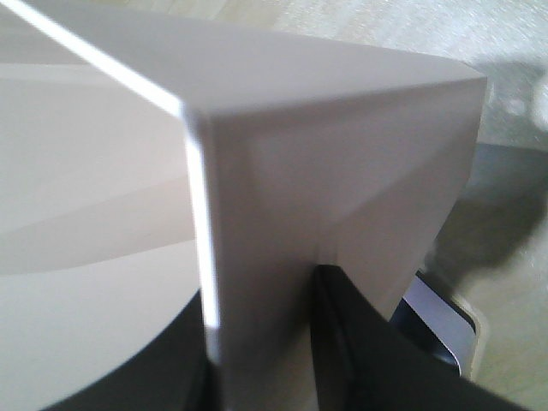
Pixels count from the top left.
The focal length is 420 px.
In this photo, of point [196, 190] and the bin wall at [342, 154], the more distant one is the bin wall at [342, 154].
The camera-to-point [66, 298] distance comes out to 12.3 inches.
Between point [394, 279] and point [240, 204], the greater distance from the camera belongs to point [394, 279].
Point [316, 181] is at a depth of 3.6 inches.
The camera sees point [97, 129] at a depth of 14.9 inches.
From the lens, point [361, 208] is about 4.4 inches away.
